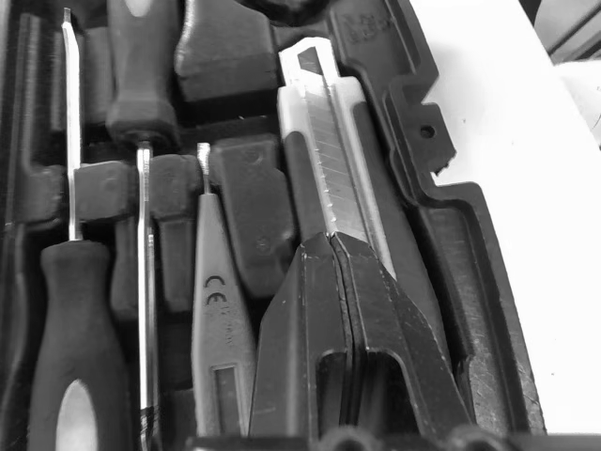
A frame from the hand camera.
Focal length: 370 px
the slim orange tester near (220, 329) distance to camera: 0.10 metres
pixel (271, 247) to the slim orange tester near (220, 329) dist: 0.03 metres
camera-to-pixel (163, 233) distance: 0.11 metres
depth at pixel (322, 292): 0.07 metres
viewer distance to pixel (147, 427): 0.09 metres
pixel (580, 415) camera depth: 0.11 metres
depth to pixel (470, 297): 0.10 metres
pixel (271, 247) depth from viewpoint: 0.11 metres
